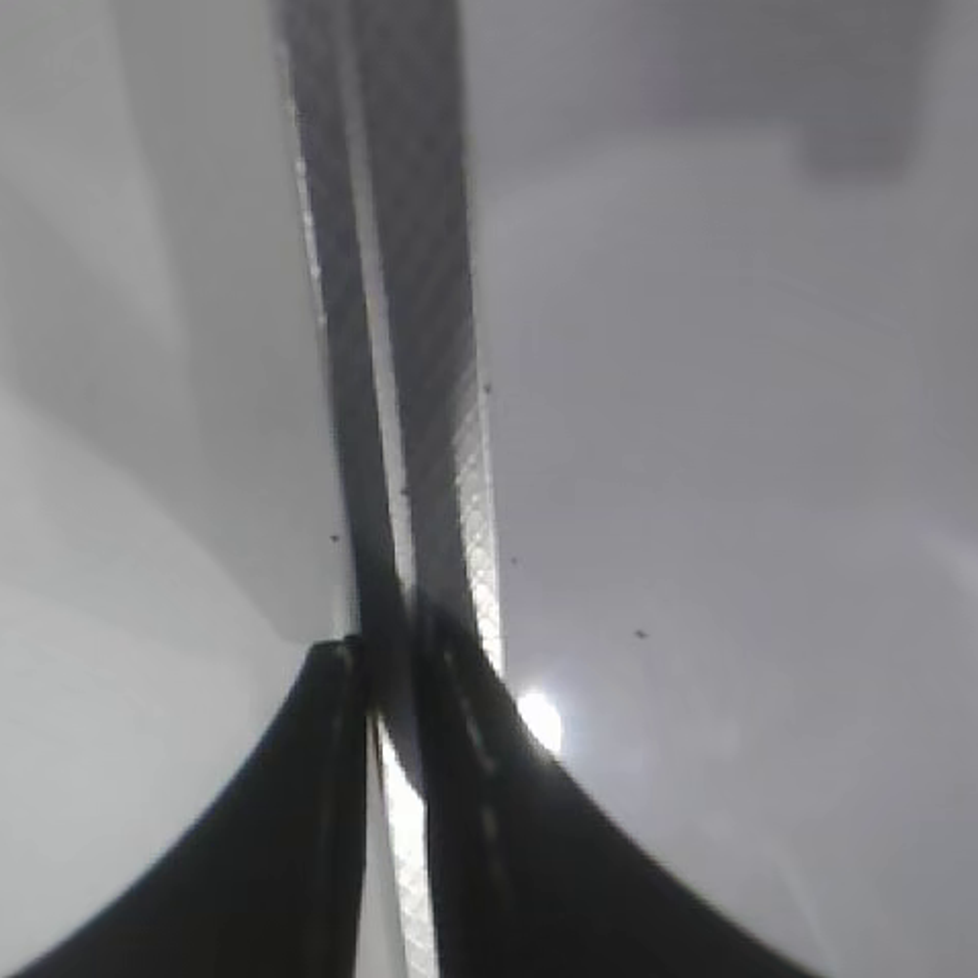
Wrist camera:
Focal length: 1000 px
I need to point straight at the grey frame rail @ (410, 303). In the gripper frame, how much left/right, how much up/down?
right by 0.1cm and up by 5.0cm
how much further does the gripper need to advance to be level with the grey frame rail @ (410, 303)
1.6cm
